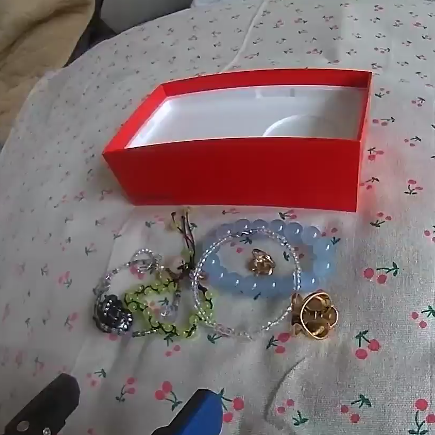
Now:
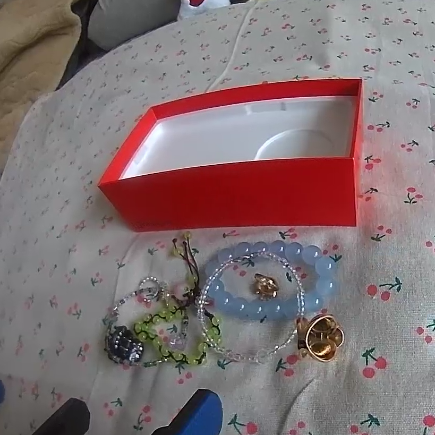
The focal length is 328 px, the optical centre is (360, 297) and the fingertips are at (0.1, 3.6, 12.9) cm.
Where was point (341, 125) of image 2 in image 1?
[348, 114]
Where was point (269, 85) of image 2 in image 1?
[280, 71]
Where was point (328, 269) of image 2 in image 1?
[326, 251]
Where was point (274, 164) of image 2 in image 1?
[281, 142]
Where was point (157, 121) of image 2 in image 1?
[166, 98]
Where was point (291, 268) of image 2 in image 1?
[290, 246]
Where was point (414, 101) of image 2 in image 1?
[419, 100]
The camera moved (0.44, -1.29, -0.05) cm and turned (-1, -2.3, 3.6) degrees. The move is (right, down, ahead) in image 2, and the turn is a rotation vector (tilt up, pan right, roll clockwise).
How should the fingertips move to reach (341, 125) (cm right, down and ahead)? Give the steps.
Match in image 1: (348, 114)
Lens distortion: too large to triangulate
Depth by eye ~ 19.2 cm
Right of the camera ~ -1.2 cm
Down from the camera ~ -11.2 cm
Offset = (right, down, depth) - fingertips = (-1.2, -11.2, 19.2) - (0.1, 3.6, 12.9) = (-1.3, -14.8, 6.3) cm
Is that point where the fingertips would close? no
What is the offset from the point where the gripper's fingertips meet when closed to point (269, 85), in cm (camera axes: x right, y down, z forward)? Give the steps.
Match in image 1: (280, 71)
Lens distortion: too large to triangulate
Depth by eye ~ 19.4 cm
Right of the camera ~ -6.6 cm
Down from the camera ~ -15.3 cm
Offset = (right, down, depth) - fingertips = (-6.6, -15.3, 19.4) - (0.1, 3.6, 12.9) = (-6.7, -18.9, 6.5) cm
Is that point where the fingertips would close? no
